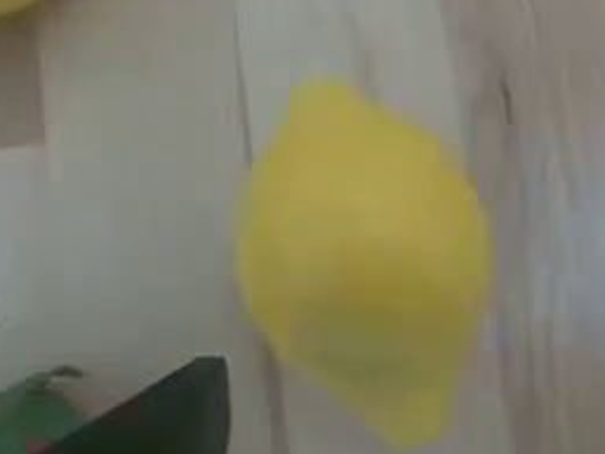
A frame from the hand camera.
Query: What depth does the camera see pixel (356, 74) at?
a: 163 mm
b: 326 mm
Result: a
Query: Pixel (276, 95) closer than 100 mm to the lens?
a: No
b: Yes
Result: a
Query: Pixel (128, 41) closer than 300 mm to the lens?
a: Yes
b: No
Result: a
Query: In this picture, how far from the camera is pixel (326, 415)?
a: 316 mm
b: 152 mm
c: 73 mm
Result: b
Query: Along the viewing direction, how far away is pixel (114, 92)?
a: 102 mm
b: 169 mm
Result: b
